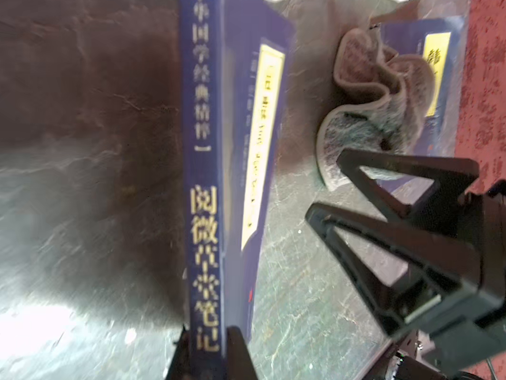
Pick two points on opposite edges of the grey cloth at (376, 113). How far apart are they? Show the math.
Physical size ≈ 7.4 cm
Opposite edges: (341, 105), (423, 125)
Size in the image = √((423 - 341)² + (125 - 105)²) = 84 px
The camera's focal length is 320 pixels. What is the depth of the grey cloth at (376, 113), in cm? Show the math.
Distance = focal length · physical size / size in the image = 320 · 7.4 / 84 = 28.2 cm
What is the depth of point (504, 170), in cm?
58.4
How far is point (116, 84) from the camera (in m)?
0.169
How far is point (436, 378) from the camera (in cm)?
42.0
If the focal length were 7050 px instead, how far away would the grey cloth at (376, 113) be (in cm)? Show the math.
Distance = focal length · physical size / size in the image = 7050 · 7.4 / 84 = 621.1 cm
